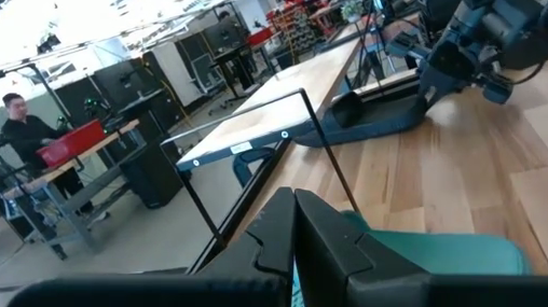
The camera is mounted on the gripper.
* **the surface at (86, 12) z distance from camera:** 401.4 centimetres
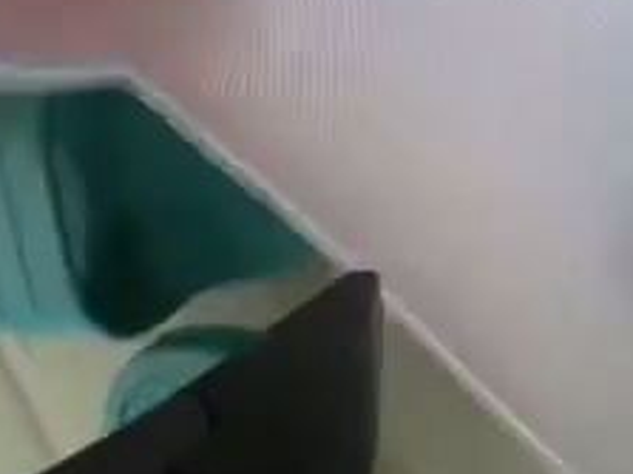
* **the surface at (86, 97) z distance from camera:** 34.7 centimetres
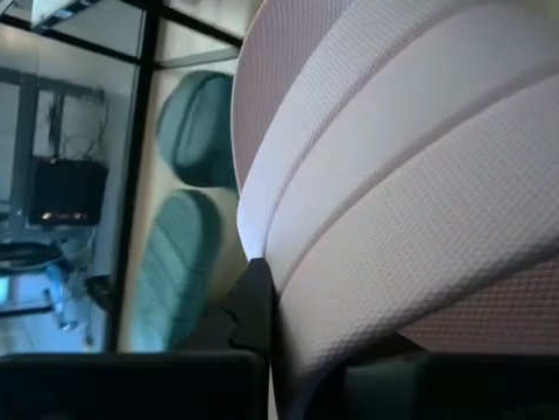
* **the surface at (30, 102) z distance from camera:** 211.2 centimetres
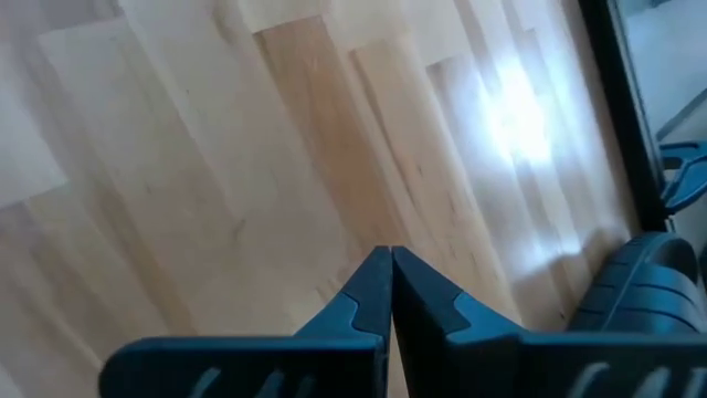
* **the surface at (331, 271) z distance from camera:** 17.7 centimetres
